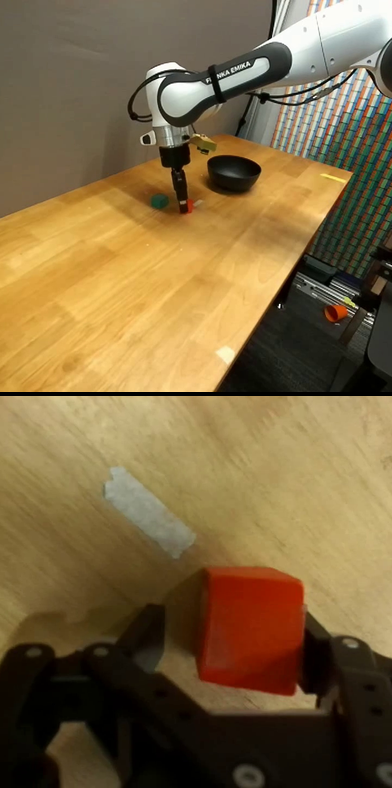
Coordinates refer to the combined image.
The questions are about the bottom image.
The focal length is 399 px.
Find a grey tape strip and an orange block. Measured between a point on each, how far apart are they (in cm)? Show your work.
Grey tape strip: pixel (150, 512), depth ≈ 15.3 cm
Orange block: pixel (251, 631), depth ≈ 14.0 cm
Difference in the image plane ≈ 5.6 cm
Depth difference = 15.3 - 14.0 = 1.3 cm
Straight-line distance = √(difference in the image plane² + depth difference²) = √(5.6² + 1.3²) = 5.7 cm
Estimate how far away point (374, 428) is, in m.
0.168
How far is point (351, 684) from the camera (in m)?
0.101
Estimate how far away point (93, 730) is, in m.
0.119
